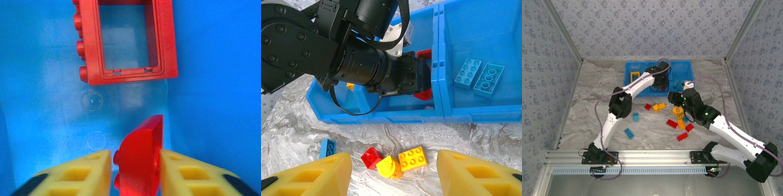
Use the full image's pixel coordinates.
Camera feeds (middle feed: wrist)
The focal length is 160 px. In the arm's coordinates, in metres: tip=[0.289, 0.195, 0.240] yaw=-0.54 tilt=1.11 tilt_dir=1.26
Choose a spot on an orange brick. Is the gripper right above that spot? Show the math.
Orange brick: pixel (412, 158)
Spot straight below the gripper: (452, 191)
Error right in the image ≈ -0.054 m
Error up in the image ≈ 0.054 m
Image right, in the arm's axes = (cos(yaw), sin(yaw)) = (cos(-0.54), sin(-0.54)) = (0.858, -0.514)
Image up, in the arm's axes = (-sin(yaw), cos(yaw)) = (0.514, 0.858)
Move = error right × image right + error up × image up = -0.054 × (0.858, -0.514) + 0.054 × (0.514, 0.858) = (-0.019, 0.074) m
New position = tip + move = (0.289, 0.195) + (-0.019, 0.074) = (0.270, 0.269) m
Length of the move = √((-0.019)² + 0.074²) = 0.076 m
Lined up (within 0.02 m)? 0.076 ≥ 0.02, so no
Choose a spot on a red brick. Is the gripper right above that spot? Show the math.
Red brick: pixel (370, 157)
Spot straight below the gripper: (452, 191)
Error right in the image ≈ -0.144 m
Error up in the image ≈ 0.067 m
Image right, in the arm's axes = (cos(yaw), sin(yaw)) = (cos(-0.54), sin(-0.54)) = (0.858, -0.514)
Image up, in the arm's axes = (-sin(yaw), cos(yaw)) = (0.514, 0.858)
Move = error right × image right + error up × image up = -0.144 × (0.858, -0.514) + 0.067 × (0.514, 0.858) = (-0.089, 0.132) m
New position = tip + move = (0.289, 0.195) + (-0.089, 0.132) = (0.200, 0.327) m
Length of the move = √((-0.089)² + 0.132²) = 0.159 m
Lined up (within 0.02 m)? 0.159 ≥ 0.02, so no
